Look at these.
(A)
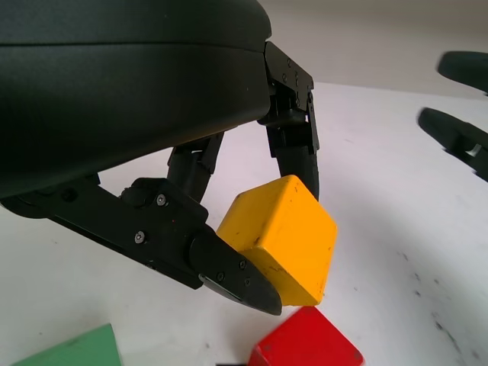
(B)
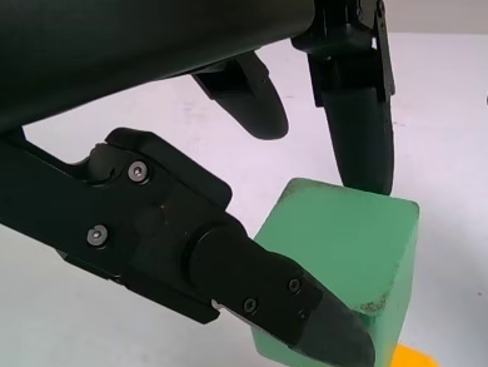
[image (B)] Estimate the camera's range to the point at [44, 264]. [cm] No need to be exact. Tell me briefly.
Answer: Depth: 32 centimeters.
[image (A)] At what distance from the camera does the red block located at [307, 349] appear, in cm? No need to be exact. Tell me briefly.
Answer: Roughly 17 centimeters.
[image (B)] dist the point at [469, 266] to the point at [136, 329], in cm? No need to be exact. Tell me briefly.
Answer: roughly 21 centimeters
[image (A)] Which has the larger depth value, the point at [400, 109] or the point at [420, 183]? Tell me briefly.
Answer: Looks like the point at [400, 109].
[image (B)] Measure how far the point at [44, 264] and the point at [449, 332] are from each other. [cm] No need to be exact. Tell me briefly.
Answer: My estimate is 25 centimeters.
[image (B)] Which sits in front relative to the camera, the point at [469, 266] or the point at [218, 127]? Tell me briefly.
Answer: The nearer one is the point at [469, 266].
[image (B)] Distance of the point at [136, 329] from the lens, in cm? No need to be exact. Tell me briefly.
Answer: Looks like 29 centimeters.
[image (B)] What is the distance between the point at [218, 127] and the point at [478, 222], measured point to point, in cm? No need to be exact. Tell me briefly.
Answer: It comes to 21 centimeters.
